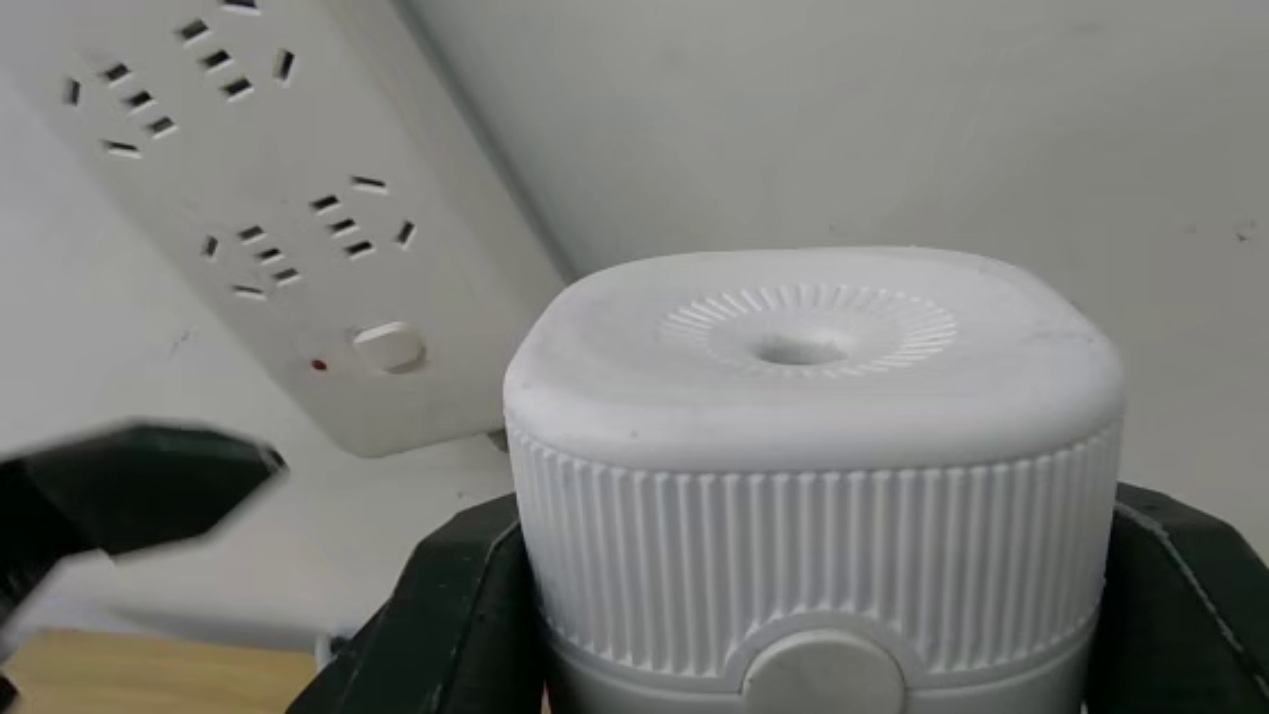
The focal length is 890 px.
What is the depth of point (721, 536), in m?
0.068
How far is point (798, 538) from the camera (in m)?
0.068
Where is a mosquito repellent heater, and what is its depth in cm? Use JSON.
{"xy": [812, 554], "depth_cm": 6.8}
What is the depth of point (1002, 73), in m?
0.168
